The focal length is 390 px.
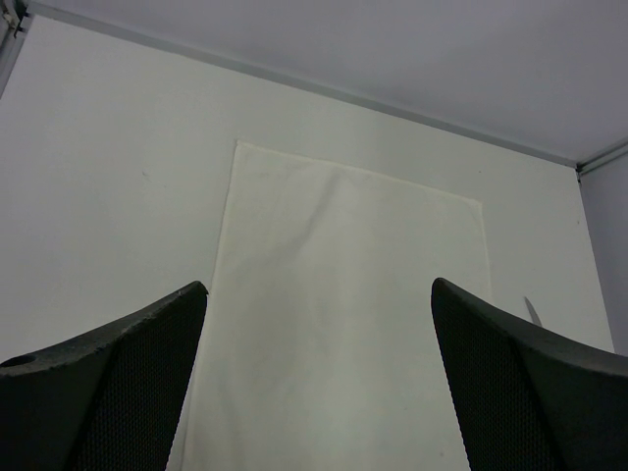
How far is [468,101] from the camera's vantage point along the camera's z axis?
2.482 feet

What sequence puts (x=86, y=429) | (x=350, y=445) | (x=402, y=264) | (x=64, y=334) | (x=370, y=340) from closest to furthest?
(x=86, y=429)
(x=64, y=334)
(x=350, y=445)
(x=370, y=340)
(x=402, y=264)

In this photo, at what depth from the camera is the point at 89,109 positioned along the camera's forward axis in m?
0.561

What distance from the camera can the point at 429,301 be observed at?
648mm

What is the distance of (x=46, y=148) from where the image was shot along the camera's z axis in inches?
20.58

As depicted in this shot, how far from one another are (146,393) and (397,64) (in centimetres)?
69.8

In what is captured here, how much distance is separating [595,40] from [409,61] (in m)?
0.292

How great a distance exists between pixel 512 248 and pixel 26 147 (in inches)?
32.49

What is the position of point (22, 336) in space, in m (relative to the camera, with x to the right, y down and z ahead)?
(-0.349, 0.116, 0.446)

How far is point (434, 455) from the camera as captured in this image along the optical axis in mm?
566

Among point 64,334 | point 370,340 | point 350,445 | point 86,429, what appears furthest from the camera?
point 370,340

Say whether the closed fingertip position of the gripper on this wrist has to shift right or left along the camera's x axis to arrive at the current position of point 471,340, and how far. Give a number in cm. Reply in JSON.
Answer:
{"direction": "right", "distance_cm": 4.5}

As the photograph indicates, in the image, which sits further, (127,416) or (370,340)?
(370,340)

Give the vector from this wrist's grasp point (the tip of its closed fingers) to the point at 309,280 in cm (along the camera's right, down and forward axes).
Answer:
(-1.3, 4.6, 43.9)

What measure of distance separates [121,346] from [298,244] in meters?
0.514

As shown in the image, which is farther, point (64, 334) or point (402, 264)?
point (402, 264)

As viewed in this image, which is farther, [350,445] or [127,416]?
[350,445]

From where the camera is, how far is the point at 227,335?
1.712 ft

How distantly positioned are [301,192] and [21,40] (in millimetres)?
471

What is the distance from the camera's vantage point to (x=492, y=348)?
0.096 m

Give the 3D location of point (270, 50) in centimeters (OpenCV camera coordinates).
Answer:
(-8.5, -32.2, 65.8)

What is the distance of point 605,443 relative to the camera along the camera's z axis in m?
0.061

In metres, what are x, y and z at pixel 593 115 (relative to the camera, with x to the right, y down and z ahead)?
(0.559, -0.250, 0.777)

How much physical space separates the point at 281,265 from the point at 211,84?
32.9cm

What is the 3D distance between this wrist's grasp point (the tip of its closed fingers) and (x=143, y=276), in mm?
432

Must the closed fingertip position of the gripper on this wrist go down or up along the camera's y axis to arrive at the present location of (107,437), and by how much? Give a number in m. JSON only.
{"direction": "down", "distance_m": 0.024}

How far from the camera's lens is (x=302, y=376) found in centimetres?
53.8
